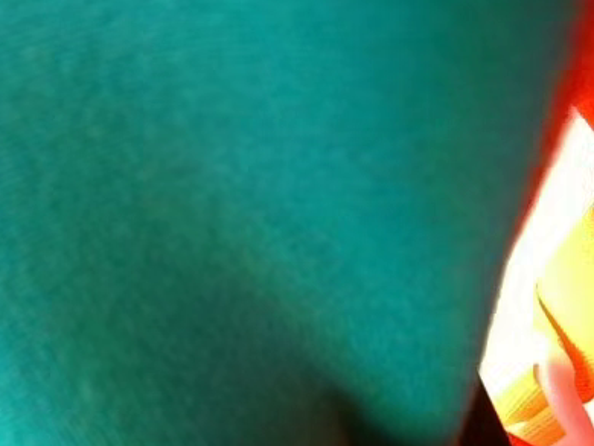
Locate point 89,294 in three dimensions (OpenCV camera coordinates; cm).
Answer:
(-1.9, 0.7, 5.4)

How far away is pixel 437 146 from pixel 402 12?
0.013 m

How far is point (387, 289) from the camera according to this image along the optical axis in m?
0.059

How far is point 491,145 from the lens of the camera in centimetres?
6.1

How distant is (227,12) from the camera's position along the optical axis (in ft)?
0.171

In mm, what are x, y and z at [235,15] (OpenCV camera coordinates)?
(-5, -18, 52)

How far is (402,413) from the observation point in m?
0.063

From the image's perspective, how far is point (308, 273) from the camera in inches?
2.28

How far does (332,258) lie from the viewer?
5.8 centimetres

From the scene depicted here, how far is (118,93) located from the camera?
53 millimetres

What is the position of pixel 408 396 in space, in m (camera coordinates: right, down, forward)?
(0.011, 0.017, 0.062)

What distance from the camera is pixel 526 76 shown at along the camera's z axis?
61mm

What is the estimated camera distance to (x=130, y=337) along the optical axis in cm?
5.5

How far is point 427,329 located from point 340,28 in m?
0.030
